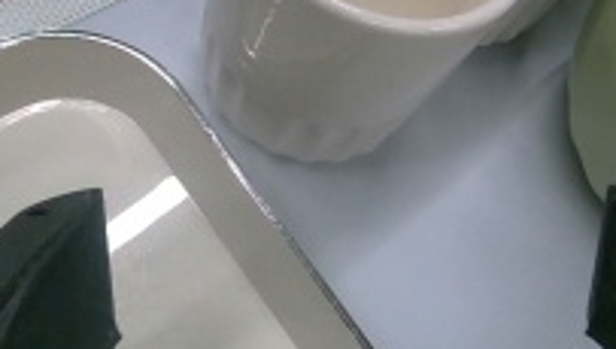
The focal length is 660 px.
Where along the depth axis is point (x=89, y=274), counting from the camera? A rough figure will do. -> 0.09 m
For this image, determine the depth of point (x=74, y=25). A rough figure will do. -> 0.18 m
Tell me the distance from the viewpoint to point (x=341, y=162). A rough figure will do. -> 0.18 m
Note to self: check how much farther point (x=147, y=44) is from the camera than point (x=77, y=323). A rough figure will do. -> 0.10 m
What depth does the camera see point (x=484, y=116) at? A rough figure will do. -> 0.20 m
